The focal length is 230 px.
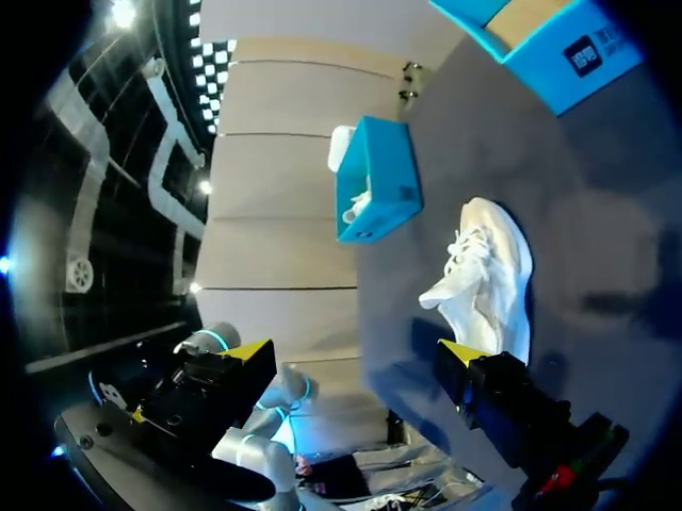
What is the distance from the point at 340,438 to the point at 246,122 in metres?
3.276

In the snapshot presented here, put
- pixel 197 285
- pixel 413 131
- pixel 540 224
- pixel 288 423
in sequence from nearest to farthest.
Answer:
1. pixel 540 224
2. pixel 413 131
3. pixel 197 285
4. pixel 288 423

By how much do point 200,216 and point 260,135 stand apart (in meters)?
4.988

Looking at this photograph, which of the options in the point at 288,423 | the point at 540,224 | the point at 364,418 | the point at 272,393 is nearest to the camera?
the point at 540,224

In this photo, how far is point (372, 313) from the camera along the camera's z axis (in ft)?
2.910

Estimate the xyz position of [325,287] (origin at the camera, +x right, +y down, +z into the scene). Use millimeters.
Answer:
(-247, 208, 1788)

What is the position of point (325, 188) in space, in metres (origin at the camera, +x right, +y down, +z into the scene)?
(-0.286, -0.680, 1.999)

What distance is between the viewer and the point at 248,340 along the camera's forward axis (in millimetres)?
1713

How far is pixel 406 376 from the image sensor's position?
0.611m

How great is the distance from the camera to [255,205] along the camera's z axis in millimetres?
1847

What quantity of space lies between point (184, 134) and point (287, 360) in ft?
20.834

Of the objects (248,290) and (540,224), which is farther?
(248,290)

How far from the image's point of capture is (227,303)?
5.157ft

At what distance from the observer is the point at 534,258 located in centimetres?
25.4

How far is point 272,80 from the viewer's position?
4.948 feet

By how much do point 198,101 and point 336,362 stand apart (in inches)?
271.21

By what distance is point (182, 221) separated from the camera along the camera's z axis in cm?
487.2

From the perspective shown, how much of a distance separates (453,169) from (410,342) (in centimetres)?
46.7

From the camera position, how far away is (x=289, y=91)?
1.604m

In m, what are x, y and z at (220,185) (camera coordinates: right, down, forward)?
(-1.250, -0.701, 1.701)

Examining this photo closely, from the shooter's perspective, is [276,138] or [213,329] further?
[276,138]

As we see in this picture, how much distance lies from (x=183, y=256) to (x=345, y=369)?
5870mm

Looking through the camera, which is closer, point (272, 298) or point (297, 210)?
point (272, 298)
